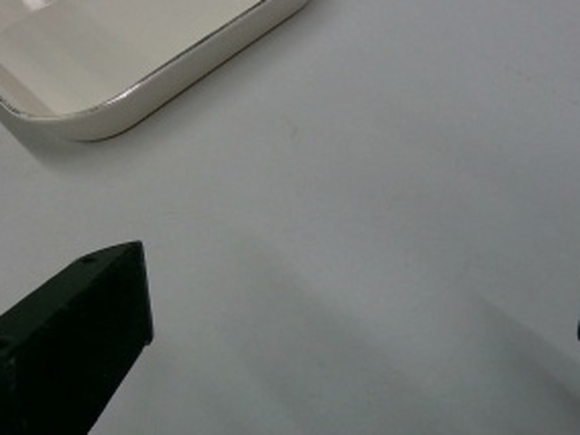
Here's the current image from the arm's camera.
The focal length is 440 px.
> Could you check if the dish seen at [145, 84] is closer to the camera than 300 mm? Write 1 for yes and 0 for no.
1
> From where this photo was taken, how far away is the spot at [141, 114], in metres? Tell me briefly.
The spot at [141, 114] lies at roughly 0.170 m from the camera.
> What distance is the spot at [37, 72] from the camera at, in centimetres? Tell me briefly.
Along the camera's viewing axis, the spot at [37, 72] is 20.0 cm out.
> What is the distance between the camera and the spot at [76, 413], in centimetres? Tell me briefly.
The range from the camera to the spot at [76, 413] is 6.7 cm.
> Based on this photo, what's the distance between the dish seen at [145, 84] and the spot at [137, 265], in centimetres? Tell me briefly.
The straight-line distance between the dish seen at [145, 84] and the spot at [137, 265] is 9.4 cm.
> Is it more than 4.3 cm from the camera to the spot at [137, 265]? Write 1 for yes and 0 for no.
1
